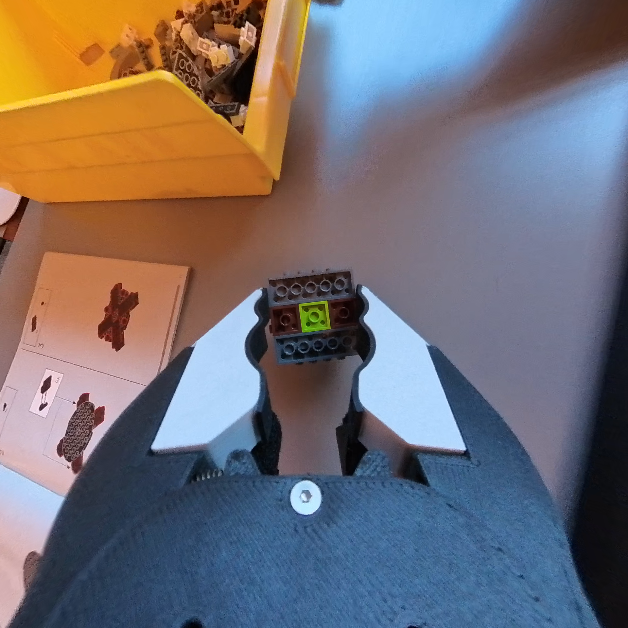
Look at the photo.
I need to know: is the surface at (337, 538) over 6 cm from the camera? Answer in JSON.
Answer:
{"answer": false}
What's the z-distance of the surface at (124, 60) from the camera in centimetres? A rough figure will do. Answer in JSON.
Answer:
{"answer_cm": 26}
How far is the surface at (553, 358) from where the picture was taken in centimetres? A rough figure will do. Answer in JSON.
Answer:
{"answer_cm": 14}
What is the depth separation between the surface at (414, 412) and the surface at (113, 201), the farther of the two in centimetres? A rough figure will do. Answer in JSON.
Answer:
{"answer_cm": 18}
